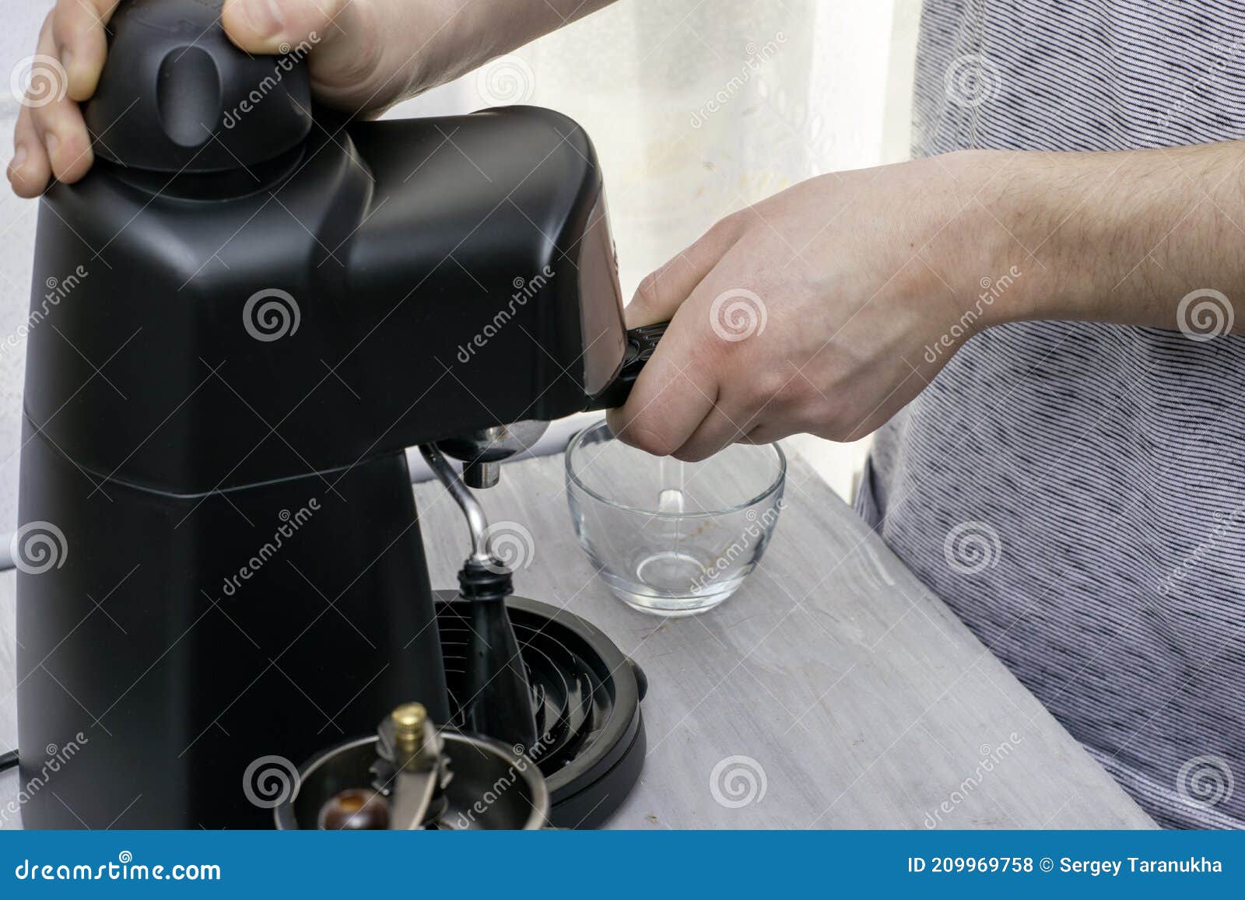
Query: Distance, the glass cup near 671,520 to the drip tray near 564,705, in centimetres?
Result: 11 cm
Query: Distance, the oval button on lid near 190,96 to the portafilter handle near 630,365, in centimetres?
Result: 21 cm
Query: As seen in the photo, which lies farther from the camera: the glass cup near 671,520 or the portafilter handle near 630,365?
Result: The glass cup
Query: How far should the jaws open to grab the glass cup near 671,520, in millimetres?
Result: 92 mm
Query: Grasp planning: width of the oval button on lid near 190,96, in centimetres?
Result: 2 cm
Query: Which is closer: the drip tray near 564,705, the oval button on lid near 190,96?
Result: The oval button on lid
